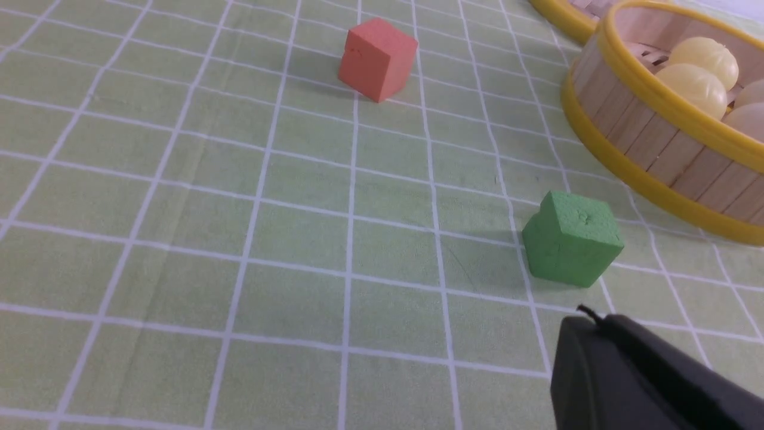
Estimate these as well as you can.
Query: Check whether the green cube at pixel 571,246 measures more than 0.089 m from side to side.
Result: no
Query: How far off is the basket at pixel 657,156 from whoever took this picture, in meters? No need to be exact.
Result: 0.36 m
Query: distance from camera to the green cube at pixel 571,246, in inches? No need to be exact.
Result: 11 in
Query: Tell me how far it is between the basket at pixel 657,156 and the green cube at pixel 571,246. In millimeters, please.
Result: 136 mm
